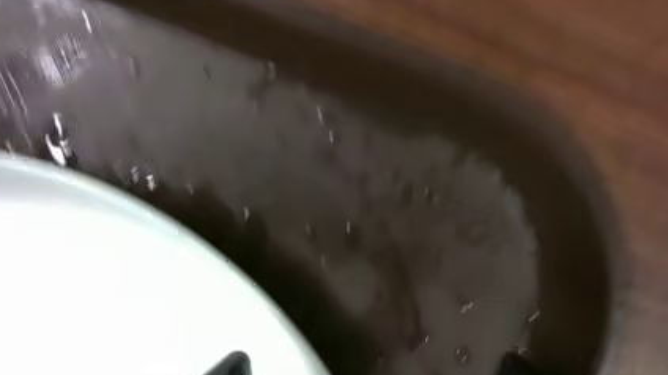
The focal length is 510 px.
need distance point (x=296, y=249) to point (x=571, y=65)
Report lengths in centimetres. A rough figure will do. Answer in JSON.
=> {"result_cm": 8}
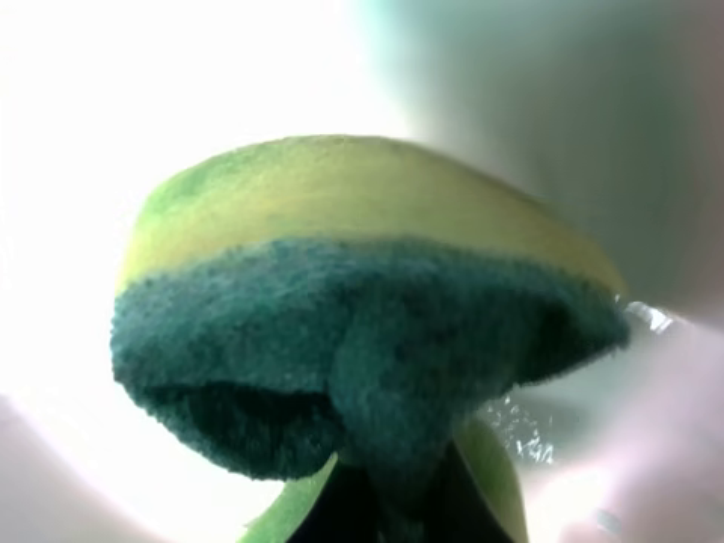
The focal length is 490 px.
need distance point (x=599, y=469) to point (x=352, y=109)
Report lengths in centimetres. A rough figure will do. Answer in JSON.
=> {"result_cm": 12}
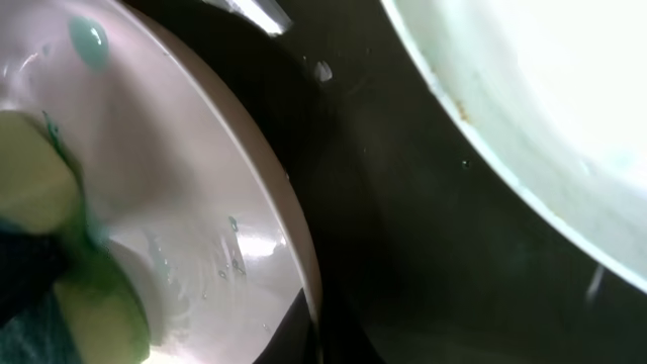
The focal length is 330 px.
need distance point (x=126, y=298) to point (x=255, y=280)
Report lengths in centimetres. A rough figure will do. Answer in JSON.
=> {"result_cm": 7}
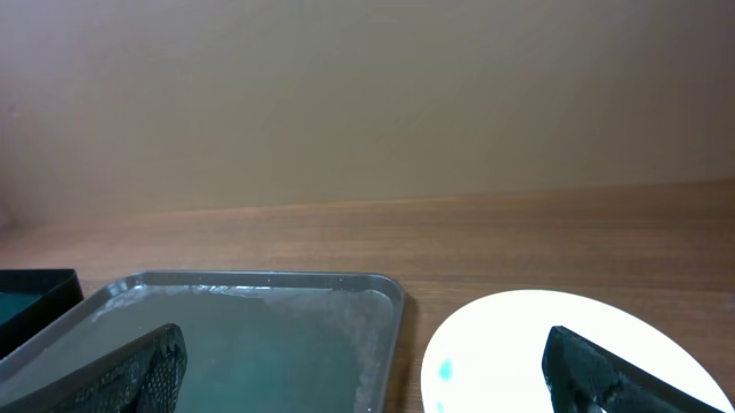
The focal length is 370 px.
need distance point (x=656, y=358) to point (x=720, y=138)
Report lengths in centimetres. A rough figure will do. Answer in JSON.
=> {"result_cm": 41}
